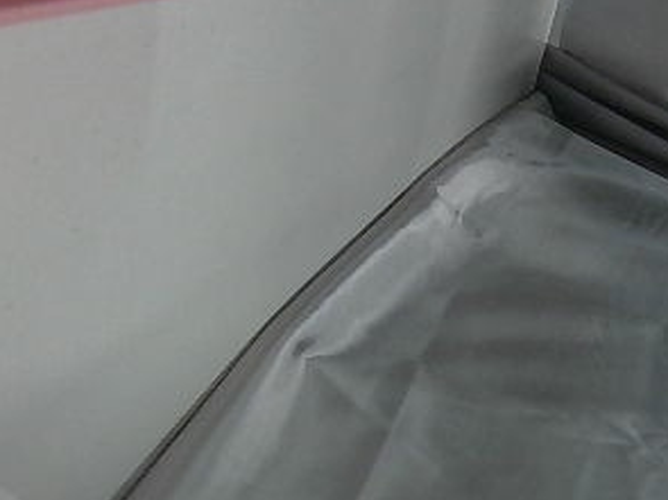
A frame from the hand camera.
(1) Tell me the distance from the camera to the surface at (666, 73).
Solution: 130.4 cm
(2) How far does the surface at (116, 295) lie from the point of view of this shot?
Solution: 52.0 cm
(3) How far back is the surface at (300, 272) relative to the surface at (141, 218), as seen by the camera?
Solution: 24.6 cm
(4) Is the surface at (478, 347) or is the surface at (454, 71) the farther one from the camera?
Solution: The surface at (454, 71)
(5) Judging from the image, how far is the surface at (300, 272) from the surface at (454, 71)?
Solution: 30.3 cm
